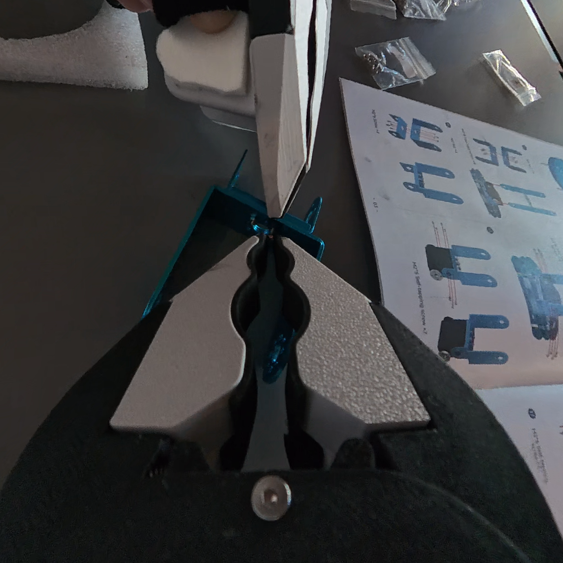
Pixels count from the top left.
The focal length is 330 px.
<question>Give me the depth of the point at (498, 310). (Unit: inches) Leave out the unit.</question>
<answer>7.6</answer>
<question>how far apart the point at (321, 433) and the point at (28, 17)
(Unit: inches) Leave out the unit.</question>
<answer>8.9</answer>
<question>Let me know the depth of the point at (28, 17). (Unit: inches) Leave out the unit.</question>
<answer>6.1</answer>
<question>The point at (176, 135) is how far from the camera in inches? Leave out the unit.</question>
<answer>6.5</answer>
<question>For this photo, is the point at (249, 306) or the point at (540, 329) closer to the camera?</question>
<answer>point at (249, 306)</answer>
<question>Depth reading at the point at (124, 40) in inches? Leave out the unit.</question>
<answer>6.3</answer>
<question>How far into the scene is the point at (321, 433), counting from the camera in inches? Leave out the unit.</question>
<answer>2.9</answer>
